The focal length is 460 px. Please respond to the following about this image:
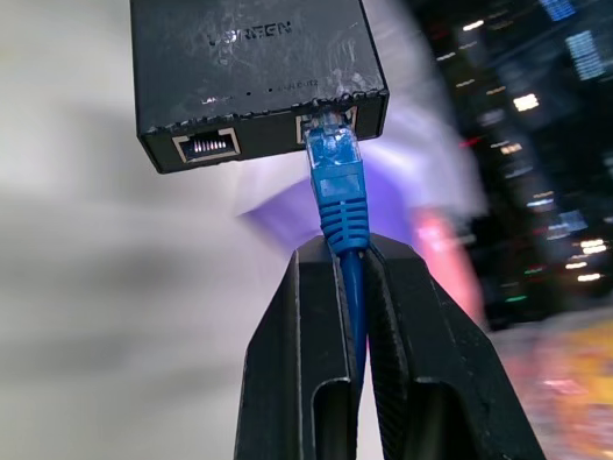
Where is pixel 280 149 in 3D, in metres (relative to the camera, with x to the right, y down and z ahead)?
(-0.006, -0.019, 0.111)

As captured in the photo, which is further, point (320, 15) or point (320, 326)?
point (320, 15)

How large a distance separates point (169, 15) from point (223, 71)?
2.2cm

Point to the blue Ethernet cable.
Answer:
(340,195)

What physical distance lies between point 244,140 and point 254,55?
1.9 cm

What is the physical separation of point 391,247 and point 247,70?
5.1cm

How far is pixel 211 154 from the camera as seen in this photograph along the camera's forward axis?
0.107m

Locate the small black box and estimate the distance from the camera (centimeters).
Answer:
[254, 54], 10.3 centimeters

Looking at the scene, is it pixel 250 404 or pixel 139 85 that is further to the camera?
pixel 139 85

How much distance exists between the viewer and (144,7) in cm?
10.8

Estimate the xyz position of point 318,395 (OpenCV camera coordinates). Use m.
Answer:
(0.002, 0.022, 0.061)

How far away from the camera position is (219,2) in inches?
4.28

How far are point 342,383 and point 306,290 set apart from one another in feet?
0.057

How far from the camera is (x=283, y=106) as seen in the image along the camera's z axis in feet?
0.323

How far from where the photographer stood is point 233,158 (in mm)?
110

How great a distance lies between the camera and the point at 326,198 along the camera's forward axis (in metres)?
0.092

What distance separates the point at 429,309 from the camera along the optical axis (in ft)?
0.228

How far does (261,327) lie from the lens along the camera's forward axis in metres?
0.071
